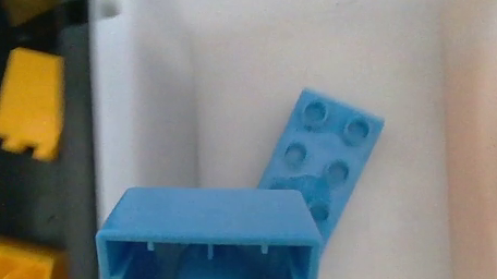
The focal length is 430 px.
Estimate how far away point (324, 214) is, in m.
0.15
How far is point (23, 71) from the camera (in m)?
0.18
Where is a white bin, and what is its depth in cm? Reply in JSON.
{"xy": [431, 34], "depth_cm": 16.4}
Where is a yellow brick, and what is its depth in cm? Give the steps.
Position in the image: (26, 120)
Edges: (21, 151), (45, 54)
Apparent size = sqrt((45 - 21)^2 + (151 - 54)^2) = 100 px
Real size: about 4.3 cm
Depth = focal length * real size / apparent size = 430 * 4.3 / 100 = 18.5 cm
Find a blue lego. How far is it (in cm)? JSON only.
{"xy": [210, 270], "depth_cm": 6.8}
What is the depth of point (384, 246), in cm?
16.8
